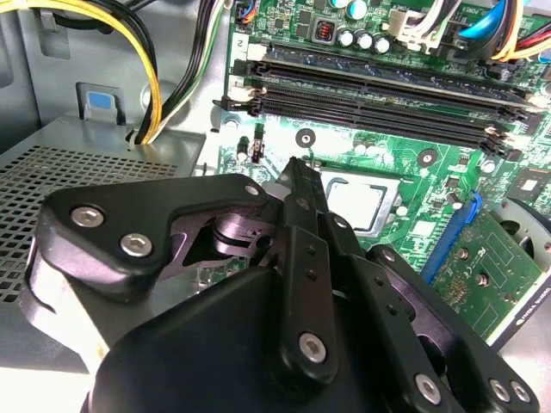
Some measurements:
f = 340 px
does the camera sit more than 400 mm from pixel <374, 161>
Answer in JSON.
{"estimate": false}
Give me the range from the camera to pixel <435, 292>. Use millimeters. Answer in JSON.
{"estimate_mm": 112}
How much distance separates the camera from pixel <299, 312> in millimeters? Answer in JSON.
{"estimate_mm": 71}
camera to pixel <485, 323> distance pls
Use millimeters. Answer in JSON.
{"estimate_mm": 190}
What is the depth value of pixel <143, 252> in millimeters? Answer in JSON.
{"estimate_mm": 71}
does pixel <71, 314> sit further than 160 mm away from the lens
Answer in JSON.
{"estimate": false}
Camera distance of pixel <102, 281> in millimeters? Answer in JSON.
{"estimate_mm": 68}
